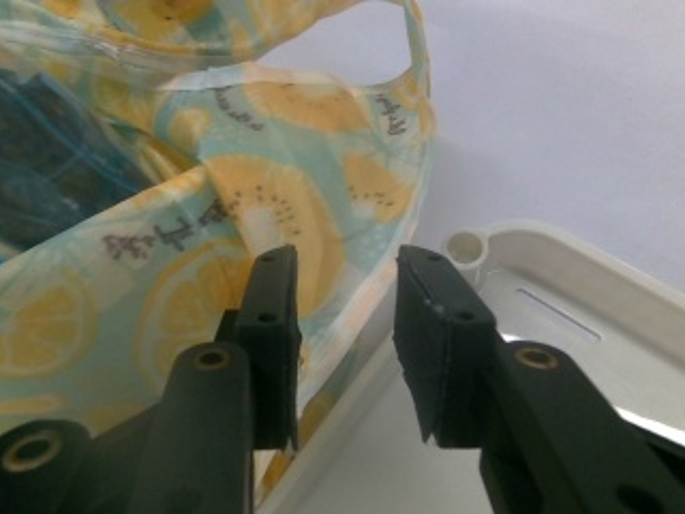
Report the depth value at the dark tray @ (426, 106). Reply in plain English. This photo doesn't show any dark tray.
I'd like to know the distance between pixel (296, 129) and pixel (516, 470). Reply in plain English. My estimate is 10.6 cm.
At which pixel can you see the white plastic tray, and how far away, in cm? (604, 311), 18.6 cm
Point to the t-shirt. I'd need a view that shows the t-shirt, and this one doesn't.
